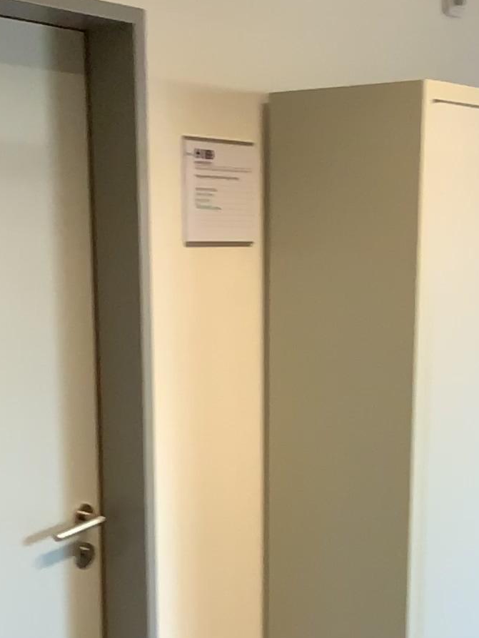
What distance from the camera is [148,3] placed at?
2276 millimetres

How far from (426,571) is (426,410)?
35 centimetres

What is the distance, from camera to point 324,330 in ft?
8.06

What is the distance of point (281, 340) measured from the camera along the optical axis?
100 inches

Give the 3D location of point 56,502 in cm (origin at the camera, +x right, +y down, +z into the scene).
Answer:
(-38, 38, 234)

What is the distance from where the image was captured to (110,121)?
232 cm

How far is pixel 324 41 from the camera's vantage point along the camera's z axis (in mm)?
2692

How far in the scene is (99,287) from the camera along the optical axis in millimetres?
2369

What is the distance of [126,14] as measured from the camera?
224 centimetres

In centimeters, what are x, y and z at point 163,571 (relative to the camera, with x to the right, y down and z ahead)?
(-16, 53, 239)

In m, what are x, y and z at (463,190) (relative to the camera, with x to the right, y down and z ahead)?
(0.47, -0.27, 2.40)

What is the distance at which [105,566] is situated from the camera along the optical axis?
2.41 meters

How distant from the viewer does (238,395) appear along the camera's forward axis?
2.58 m
